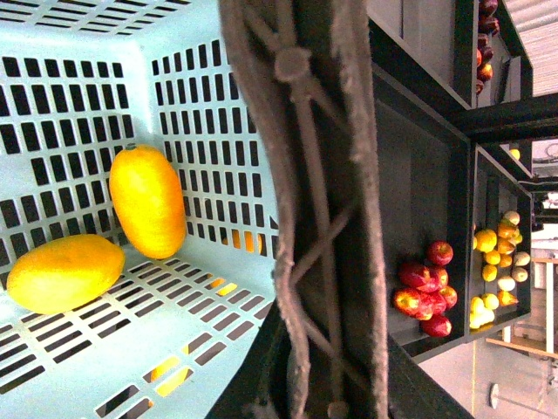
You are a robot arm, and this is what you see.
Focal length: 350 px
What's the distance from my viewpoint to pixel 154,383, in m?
~0.213 metres
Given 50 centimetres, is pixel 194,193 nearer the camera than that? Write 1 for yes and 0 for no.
1
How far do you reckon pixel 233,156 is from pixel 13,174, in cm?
~16.0 centimetres
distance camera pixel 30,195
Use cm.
~26.2 centimetres
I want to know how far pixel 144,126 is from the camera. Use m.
~0.317 metres
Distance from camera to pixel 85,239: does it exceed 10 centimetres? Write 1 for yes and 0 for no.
1
